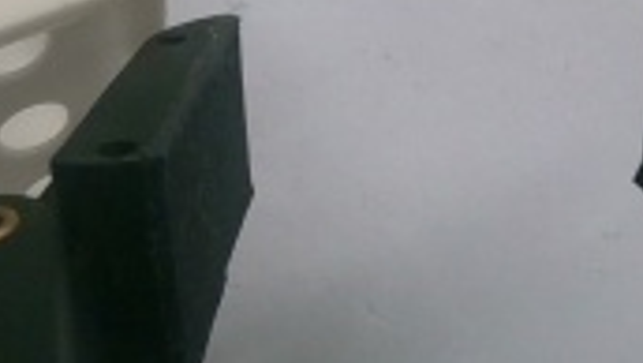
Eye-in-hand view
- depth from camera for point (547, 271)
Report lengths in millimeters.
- 153 millimeters
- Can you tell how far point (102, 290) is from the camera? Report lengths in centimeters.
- 8.1 centimeters
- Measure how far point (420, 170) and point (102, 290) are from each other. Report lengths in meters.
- 0.093 meters
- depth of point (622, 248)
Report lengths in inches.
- 6.2 inches
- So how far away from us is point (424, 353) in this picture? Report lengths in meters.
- 0.142 meters
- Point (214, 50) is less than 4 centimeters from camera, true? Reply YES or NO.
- NO
